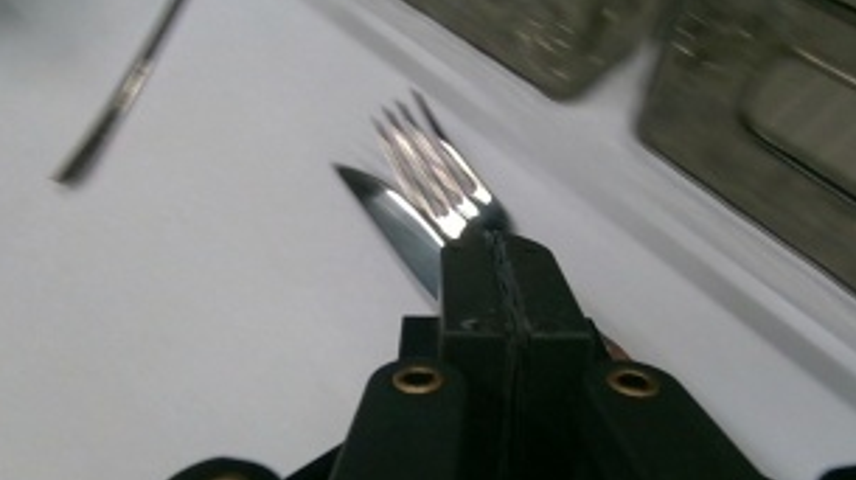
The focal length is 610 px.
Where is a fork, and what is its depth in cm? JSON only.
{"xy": [444, 186], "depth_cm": 21.0}
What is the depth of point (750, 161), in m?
0.176
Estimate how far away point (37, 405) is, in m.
0.184
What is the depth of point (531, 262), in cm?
9.4
